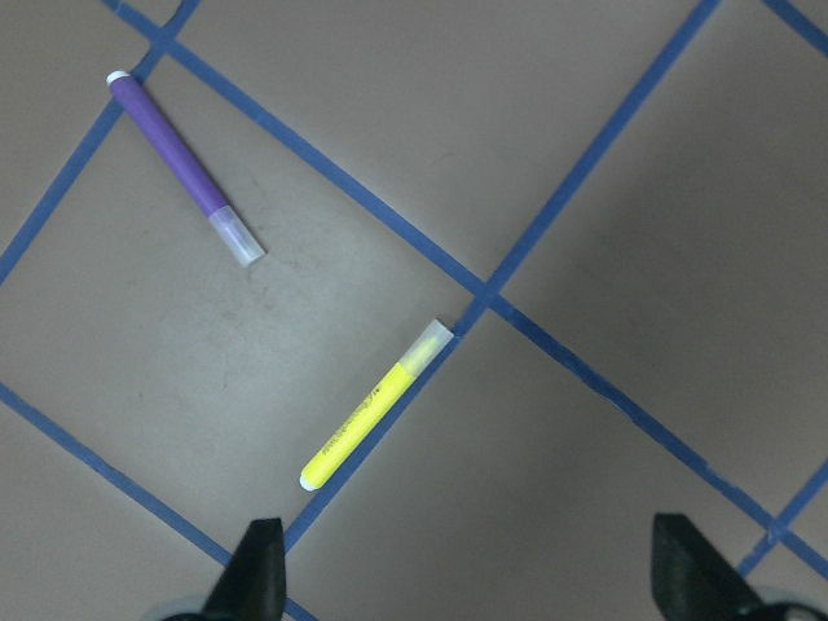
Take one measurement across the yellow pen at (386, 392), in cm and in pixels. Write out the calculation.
Real size ≈ 12.4 cm
Opposite edges: (303, 487), (444, 327)
Size in the image = √((444 − 303)² + (487 − 327)²) = 213 px
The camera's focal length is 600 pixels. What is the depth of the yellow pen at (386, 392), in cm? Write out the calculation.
Distance from the camera = focal length × real size / size in the image = 600 × 12.4 / 213 = 34.9 cm
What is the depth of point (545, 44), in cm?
30.8
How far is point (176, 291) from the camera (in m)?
0.338
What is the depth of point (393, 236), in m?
0.325
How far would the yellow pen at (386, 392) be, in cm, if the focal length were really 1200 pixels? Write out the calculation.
Distance from the camera = focal length × real size / size in the image = 1200 × 12.4 / 213 = 69.9 cm
